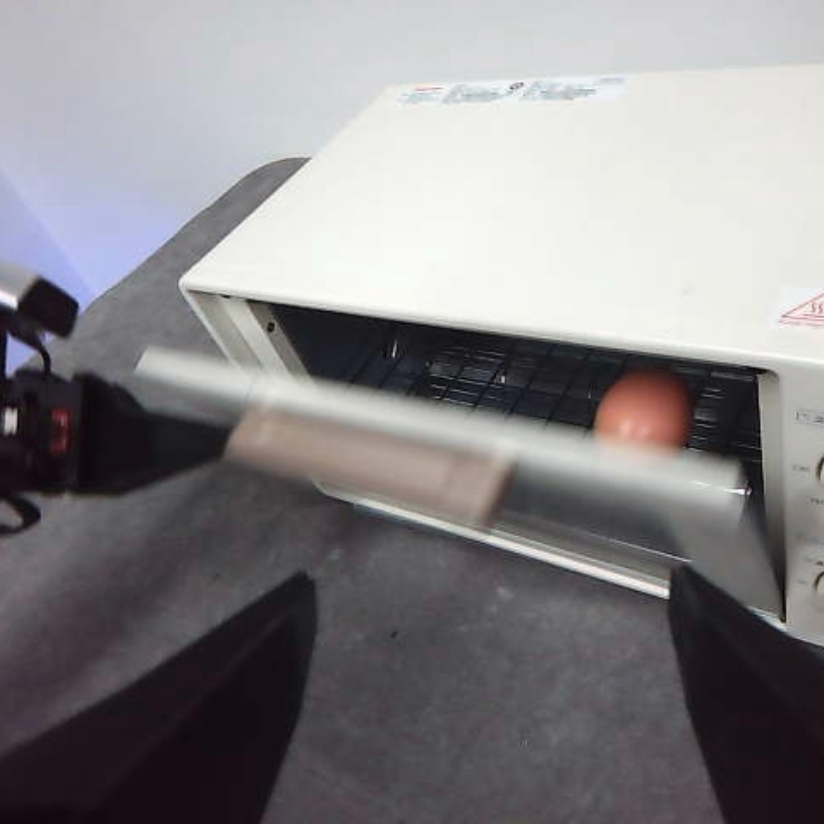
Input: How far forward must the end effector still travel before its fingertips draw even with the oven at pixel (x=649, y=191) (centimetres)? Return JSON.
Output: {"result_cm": 23.9}
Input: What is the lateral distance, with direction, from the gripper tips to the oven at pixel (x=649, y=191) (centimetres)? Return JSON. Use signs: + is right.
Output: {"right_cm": 6.8}
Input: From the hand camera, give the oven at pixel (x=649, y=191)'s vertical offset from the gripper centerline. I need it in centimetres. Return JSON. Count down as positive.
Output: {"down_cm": -3.9}
